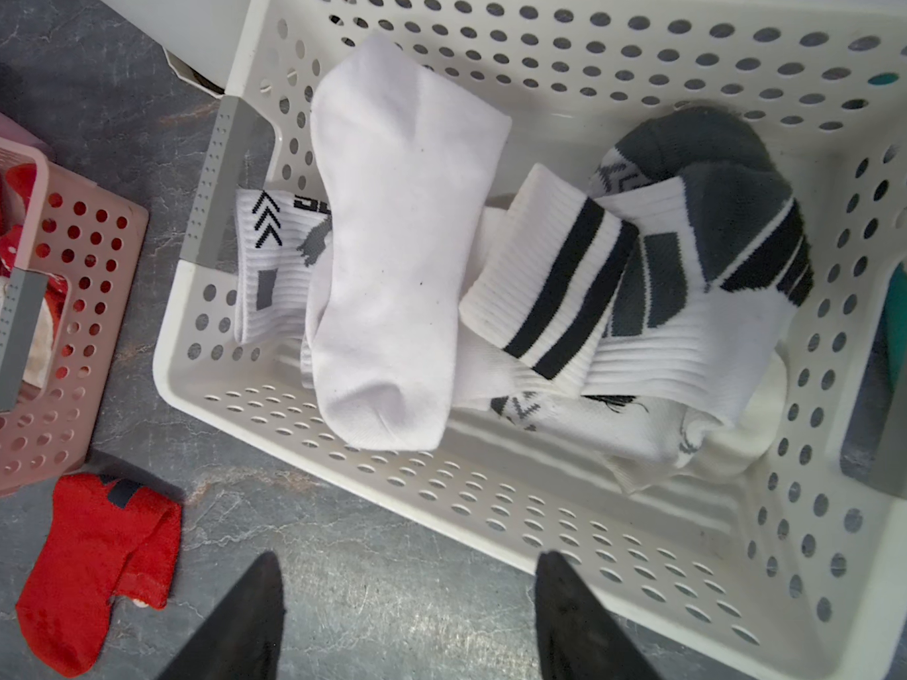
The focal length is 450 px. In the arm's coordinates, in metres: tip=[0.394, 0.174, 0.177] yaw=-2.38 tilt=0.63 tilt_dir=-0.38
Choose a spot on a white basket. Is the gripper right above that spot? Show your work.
White basket: at (523, 528)
Where the gripper would land: (488, 461)
Error right in the image ≈ 0.019 m
Error up in the image ≈ -0.016 m
Image right, in the arm's axes = (cos(yaw), sin(yaw)) = (cos(-2.38), sin(-2.38)) = (-0.724, -0.690)
Image up, in the arm's axes = (-sin(yaw), cos(yaw)) = (0.690, -0.724)
Move = error right × image right + error up × image up = 0.019 × (-0.724, -0.690) + (-0.016) × (0.690, -0.724) = (-0.025, -0.002) m
Target = tip + move = (0.394, 0.174) + (-0.025, -0.002) = (0.369, 0.172) m
Distance to move = √((-0.025)² + (-0.002)²) = 0.025 m
Lined up (within 0.02 m)? 0.025 ≥ 0.02, so no
